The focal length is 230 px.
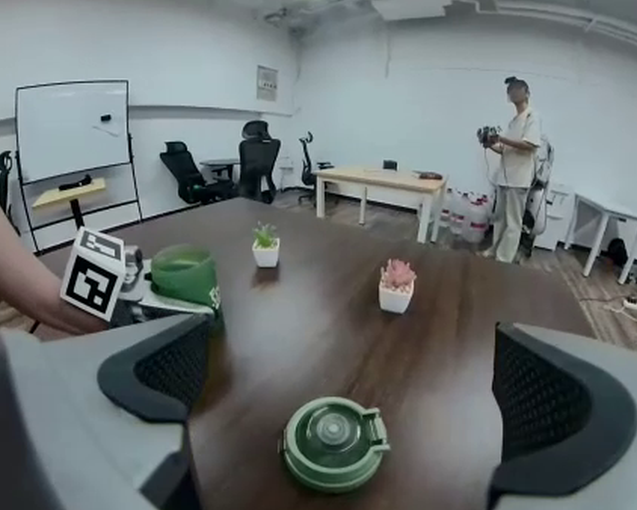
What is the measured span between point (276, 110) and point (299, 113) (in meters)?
0.462

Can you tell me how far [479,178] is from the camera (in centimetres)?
247.3

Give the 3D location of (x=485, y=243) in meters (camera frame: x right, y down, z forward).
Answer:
(1.968, -0.074, 2.290)

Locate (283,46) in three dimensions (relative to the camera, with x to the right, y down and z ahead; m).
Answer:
(-0.747, -3.608, 3.003)

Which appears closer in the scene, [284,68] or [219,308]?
[219,308]

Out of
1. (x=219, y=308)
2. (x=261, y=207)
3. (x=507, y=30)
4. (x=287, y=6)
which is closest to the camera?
(x=219, y=308)

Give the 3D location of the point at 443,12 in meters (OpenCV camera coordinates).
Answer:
(1.488, -2.978, 1.589)

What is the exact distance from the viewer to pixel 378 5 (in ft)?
5.752

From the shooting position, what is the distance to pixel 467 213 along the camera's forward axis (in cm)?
233.8

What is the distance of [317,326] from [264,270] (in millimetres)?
192

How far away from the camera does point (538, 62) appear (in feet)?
4.489

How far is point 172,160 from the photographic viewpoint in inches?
99.85

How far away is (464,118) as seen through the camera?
227.0 cm

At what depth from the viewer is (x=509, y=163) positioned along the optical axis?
52.59 inches

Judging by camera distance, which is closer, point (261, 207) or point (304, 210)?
point (261, 207)

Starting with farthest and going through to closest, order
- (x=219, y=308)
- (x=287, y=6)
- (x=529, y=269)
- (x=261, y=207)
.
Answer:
(x=287, y=6) > (x=261, y=207) > (x=529, y=269) > (x=219, y=308)

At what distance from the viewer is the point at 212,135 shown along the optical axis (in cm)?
293.5

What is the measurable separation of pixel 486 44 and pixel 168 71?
4123mm

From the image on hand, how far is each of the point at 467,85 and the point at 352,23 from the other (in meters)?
2.169

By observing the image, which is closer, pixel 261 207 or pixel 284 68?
pixel 261 207

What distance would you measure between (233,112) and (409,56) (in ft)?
9.158

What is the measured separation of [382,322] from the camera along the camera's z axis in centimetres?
35.1

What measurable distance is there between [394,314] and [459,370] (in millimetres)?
134
